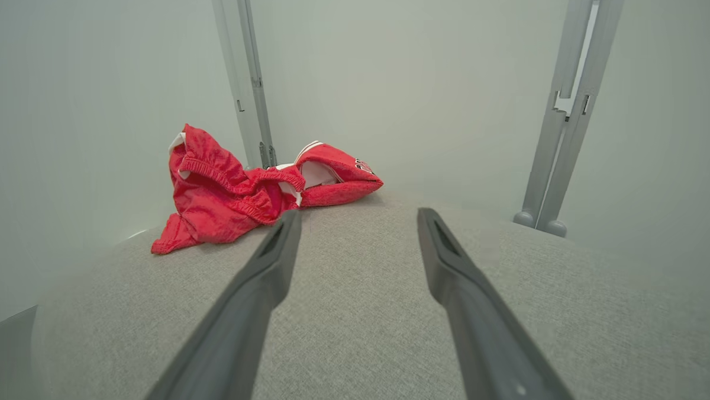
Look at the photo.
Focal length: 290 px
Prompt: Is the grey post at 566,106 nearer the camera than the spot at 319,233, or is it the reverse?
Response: The spot at 319,233.

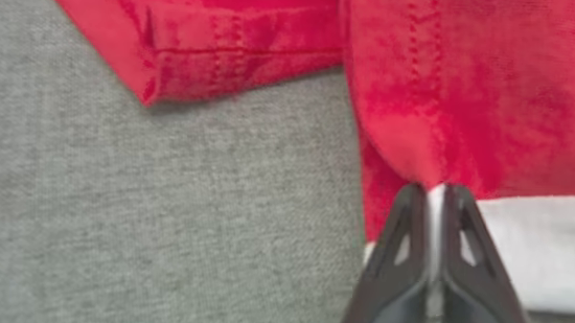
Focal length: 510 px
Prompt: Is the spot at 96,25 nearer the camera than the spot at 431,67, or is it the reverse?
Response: The spot at 431,67.

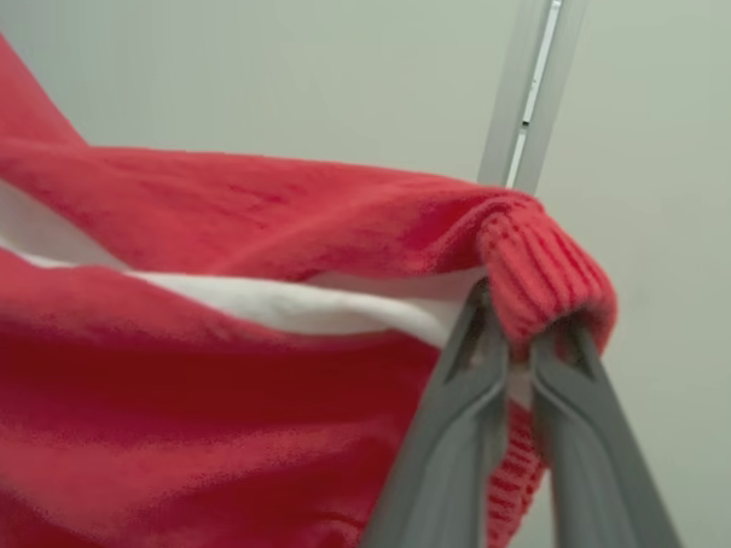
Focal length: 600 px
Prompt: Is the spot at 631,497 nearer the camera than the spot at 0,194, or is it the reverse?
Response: The spot at 631,497.

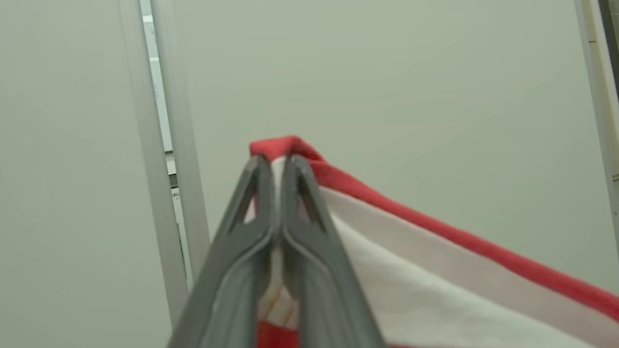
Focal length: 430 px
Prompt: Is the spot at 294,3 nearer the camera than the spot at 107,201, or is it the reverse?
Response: The spot at 107,201.

